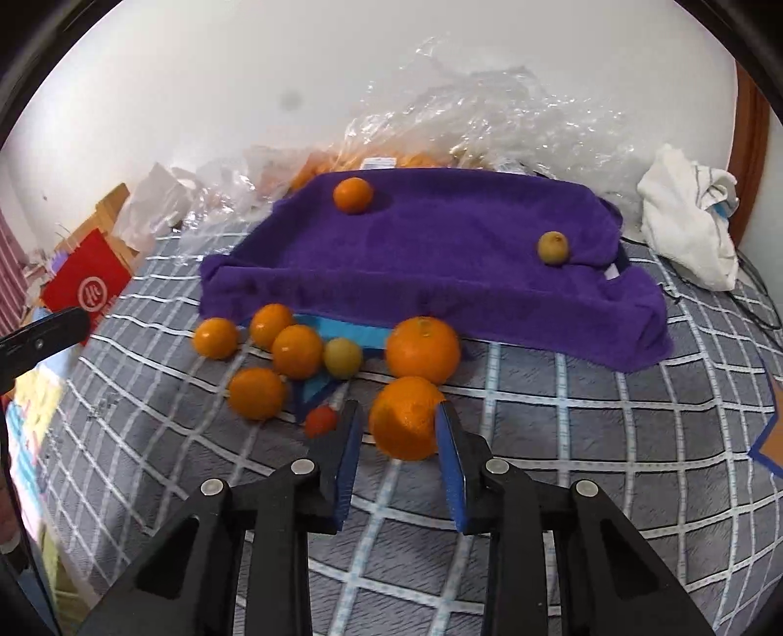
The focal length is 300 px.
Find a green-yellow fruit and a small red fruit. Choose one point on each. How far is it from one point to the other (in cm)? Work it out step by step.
Green-yellow fruit: pixel (343, 357), depth ≈ 17.0 cm
Small red fruit: pixel (321, 421), depth ≈ 14.0 cm
Gap across the image ≈ 3.0 cm
Depth gap = 17.0 − 14.0 = 3.0 cm
Straight-line distance = √(gap across the image² + depth gap²) = √(3.0² + 3.0²) = 4.2 cm
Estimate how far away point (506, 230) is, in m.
0.258
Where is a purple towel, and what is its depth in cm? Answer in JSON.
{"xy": [441, 255], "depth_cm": 24.1}
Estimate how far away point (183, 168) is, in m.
0.510
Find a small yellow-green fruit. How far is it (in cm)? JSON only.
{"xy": [553, 248], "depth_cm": 20.7}
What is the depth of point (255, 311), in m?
0.219
